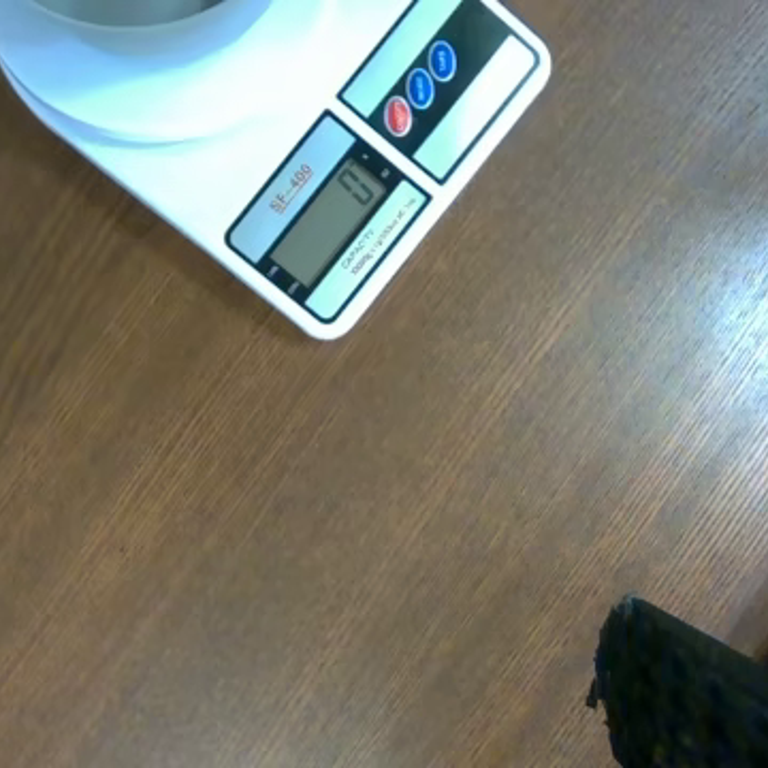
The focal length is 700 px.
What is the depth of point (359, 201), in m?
0.279
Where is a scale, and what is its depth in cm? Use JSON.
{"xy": [297, 120], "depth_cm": 27.6}
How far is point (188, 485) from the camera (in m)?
0.294
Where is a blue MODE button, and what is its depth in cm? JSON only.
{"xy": [440, 54], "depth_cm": 27.9}
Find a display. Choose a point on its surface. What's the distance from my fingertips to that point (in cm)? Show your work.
Where the fingertips would meet: at (279, 631), depth ≈ 9.5 cm
Display: at (350, 195), depth ≈ 27.9 cm
Forward = object depth − fingertip depth = 27.9 − 9.5 = 18.4 cm
Right of the fingertips ≈ 2.7 cm
Down from the fingertips ≈ -11.0 cm
Straight-line distance = √(forward² + right² + down²) = √(18.4² + 2.7² + (-11.0)²) = 21.6 cm
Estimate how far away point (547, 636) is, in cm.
28.7
